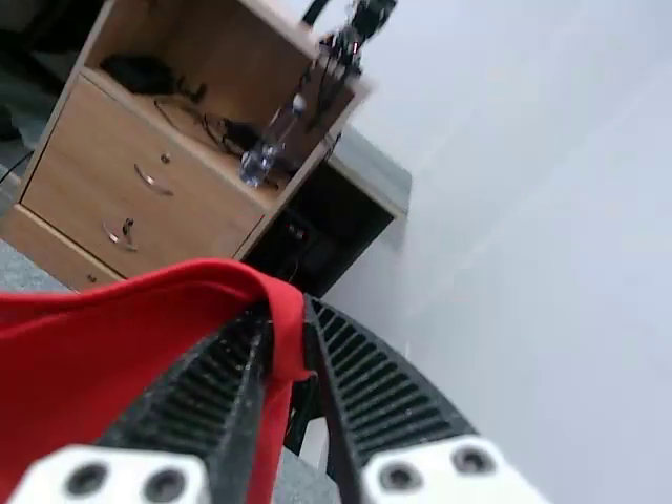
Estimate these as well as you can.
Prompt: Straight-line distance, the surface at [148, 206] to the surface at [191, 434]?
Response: 102.6 centimeters

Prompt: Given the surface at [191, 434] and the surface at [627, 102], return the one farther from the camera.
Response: The surface at [627, 102]

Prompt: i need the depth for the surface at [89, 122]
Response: 96.8 centimeters

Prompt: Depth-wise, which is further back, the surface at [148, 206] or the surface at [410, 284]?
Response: The surface at [410, 284]

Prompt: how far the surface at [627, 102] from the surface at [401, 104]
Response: 69.1 centimeters

